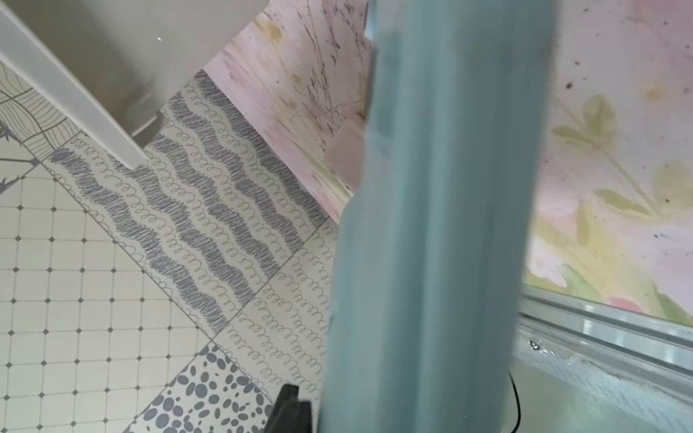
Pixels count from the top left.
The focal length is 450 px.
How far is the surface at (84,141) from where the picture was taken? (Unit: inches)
26.9 inches
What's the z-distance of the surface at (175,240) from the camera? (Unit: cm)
72.9 centimetres
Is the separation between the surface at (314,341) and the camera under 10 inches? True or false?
false
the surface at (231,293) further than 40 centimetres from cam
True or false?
true
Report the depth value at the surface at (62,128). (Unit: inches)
26.5 inches
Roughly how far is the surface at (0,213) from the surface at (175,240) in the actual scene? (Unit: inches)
9.1 inches
